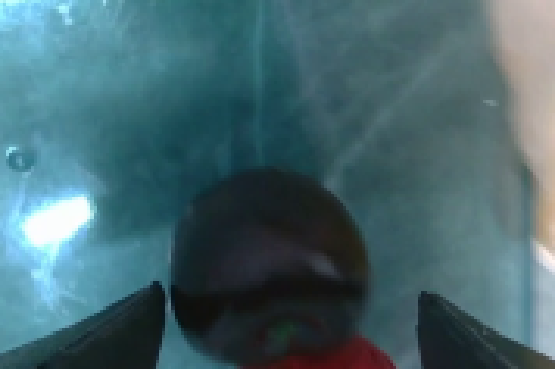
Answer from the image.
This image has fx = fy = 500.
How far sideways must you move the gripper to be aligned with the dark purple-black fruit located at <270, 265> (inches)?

0.2 in to the left.

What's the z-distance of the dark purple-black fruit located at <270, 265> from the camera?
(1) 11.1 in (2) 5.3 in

(2) 5.3 in

